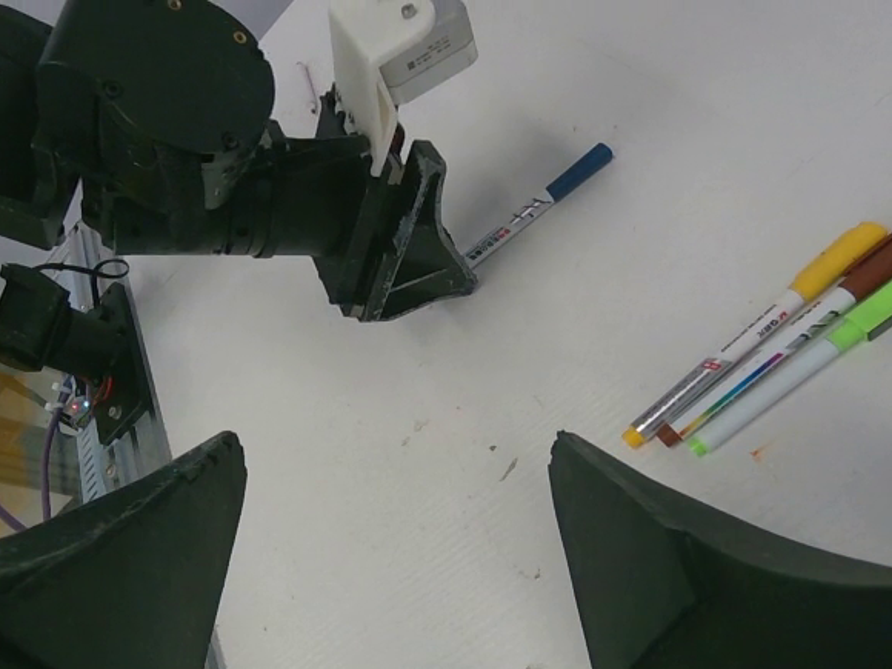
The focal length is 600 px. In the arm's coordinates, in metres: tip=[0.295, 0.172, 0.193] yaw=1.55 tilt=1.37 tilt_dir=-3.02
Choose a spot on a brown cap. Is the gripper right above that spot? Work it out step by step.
Brown cap: at (865, 283)
Where the gripper would land: (610, 543)
Error right in the picture ~ 0.125 m
Error up in the picture ~ 0.095 m
Picture right, in the arm's axes = (cos(yaw), sin(yaw)) = (cos(1.55), sin(1.55)) = (0.021, 1.000)
Picture up, in the arm's axes = (-sin(yaw), cos(yaw)) = (-1.000, 0.021)
Move = error right * picture right + error up * picture up = 0.125 * (0.021, 1.000) + 0.095 * (-1.000, 0.021) = (-0.092, 0.127) m
Target = tip + move = (0.295, 0.172) + (-0.092, 0.127) = (0.203, 0.299) m
Distance to move = sqrt((-0.092)**2 + 0.127**2) = 0.157 m
Lined up (within 0.02 m)? 0.157 >= 0.02, so no
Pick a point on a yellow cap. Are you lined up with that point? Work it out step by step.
Yellow cap: at (857, 242)
Where the gripper would land: (610, 543)
Error right in the picture ~ 0.128 m
Error up in the picture ~ 0.115 m
Picture right, in the arm's axes = (cos(yaw), sin(yaw)) = (cos(1.55), sin(1.55)) = (0.021, 1.000)
Picture up, in the arm's axes = (-sin(yaw), cos(yaw)) = (-1.000, 0.021)
Move = error right * picture right + error up * picture up = 0.128 * (0.021, 1.000) + 0.115 * (-1.000, 0.021) = (-0.112, 0.130) m
Target = tip + move = (0.295, 0.172) + (-0.112, 0.130) = (0.183, 0.302) m
Distance to move = sqrt((-0.112)**2 + 0.130**2) = 0.172 m
Lined up (within 0.02 m)? 0.172 >= 0.02, so no
